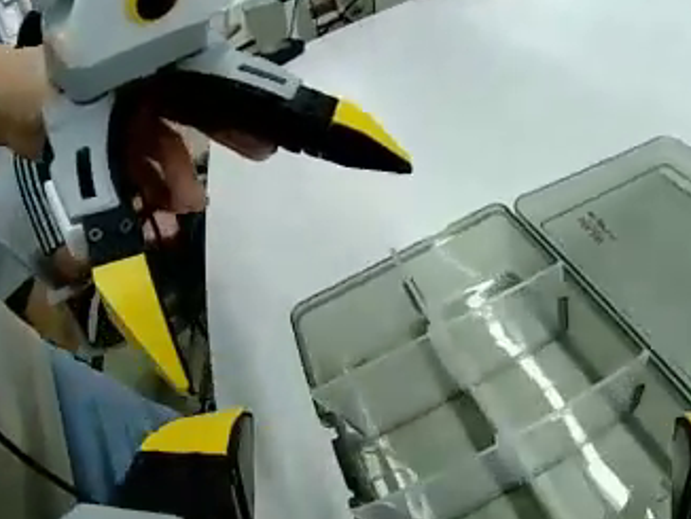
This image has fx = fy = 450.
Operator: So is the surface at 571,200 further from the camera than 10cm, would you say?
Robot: yes
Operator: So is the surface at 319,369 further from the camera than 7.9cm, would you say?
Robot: yes
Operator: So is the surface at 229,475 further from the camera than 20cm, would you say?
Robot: no
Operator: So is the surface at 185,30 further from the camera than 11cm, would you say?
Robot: yes
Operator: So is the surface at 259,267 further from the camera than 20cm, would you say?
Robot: yes
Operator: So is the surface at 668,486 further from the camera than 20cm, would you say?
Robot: no
